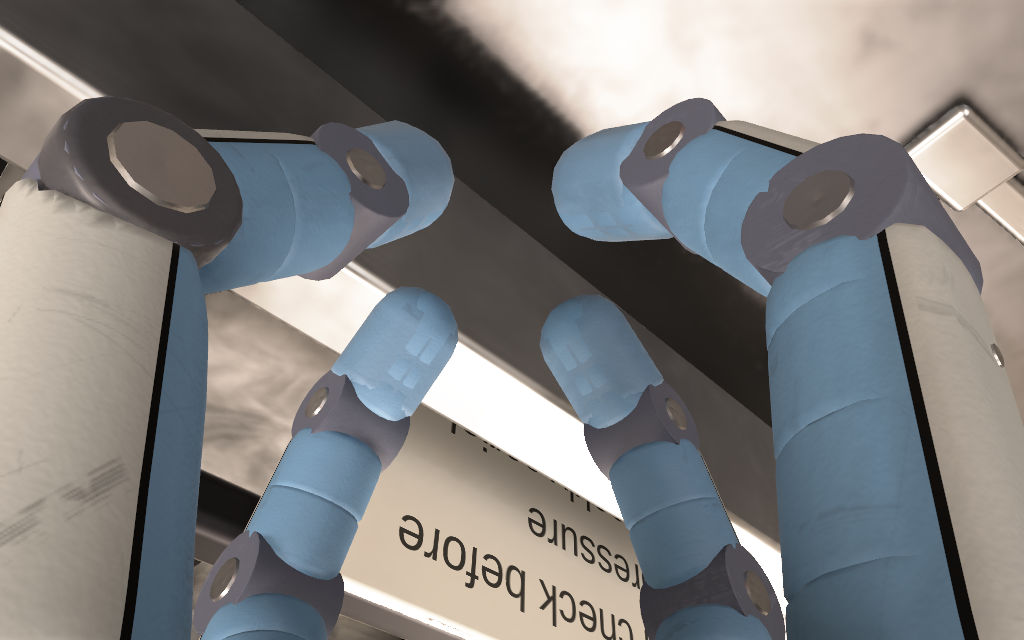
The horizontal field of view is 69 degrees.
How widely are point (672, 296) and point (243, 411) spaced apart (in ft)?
1.26

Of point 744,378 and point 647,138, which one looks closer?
point 647,138

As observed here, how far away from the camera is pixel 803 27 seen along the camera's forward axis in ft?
1.54

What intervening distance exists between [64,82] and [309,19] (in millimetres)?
221

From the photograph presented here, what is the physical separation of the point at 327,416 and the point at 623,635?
0.49 meters

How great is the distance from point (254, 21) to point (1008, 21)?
1.484ft

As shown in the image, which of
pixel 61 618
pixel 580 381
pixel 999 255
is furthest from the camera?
pixel 999 255

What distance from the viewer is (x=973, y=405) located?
0.05 metres

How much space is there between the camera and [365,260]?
1.154 ft

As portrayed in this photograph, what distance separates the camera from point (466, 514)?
0.50m

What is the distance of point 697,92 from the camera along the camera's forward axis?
1.647 ft

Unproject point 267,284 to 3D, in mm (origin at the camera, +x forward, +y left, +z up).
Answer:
(353, 117, 17)

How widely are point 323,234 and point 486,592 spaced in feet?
1.41

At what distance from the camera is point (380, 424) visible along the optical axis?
13.8cm

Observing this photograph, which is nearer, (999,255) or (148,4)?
(148,4)

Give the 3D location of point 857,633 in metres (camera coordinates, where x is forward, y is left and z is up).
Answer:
(0.047, -0.022, -0.020)

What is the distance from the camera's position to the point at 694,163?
0.306 feet

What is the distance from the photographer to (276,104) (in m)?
0.36

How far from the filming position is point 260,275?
0.09m

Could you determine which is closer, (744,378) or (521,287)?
(521,287)

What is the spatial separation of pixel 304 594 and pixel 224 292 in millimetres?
456

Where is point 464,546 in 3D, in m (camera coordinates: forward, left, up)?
(0.484, 0.031, -0.148)

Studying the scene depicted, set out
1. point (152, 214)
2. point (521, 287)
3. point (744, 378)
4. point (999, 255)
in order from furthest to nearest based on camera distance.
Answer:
1. point (744, 378)
2. point (999, 255)
3. point (521, 287)
4. point (152, 214)
